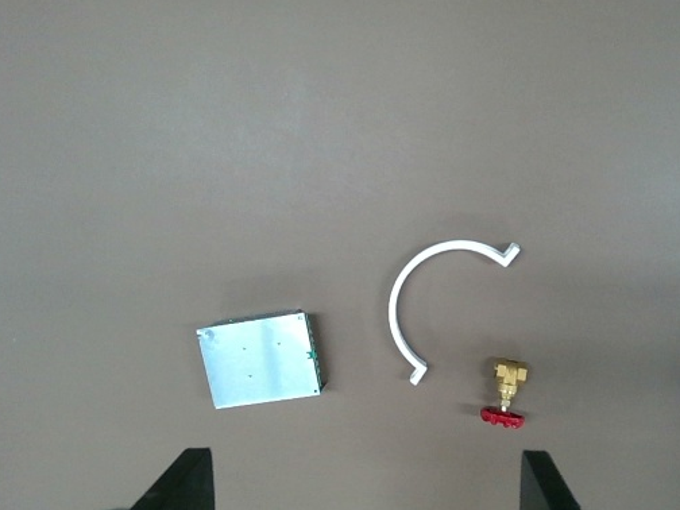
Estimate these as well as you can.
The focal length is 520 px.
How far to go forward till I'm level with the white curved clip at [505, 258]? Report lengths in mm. 426 millimetres
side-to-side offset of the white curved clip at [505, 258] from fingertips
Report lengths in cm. Right 12.7 centimetres
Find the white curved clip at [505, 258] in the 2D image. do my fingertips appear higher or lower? Lower
